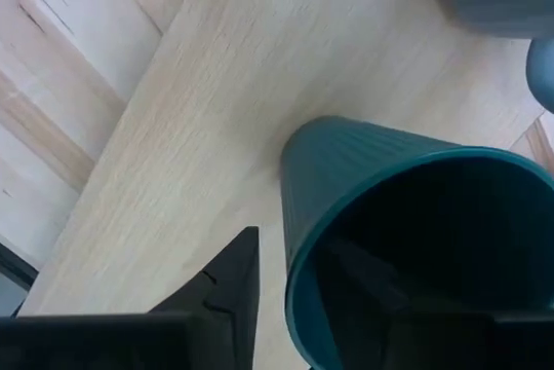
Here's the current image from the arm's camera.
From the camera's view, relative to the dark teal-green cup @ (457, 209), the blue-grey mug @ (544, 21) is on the right.
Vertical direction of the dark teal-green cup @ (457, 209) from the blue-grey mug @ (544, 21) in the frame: down
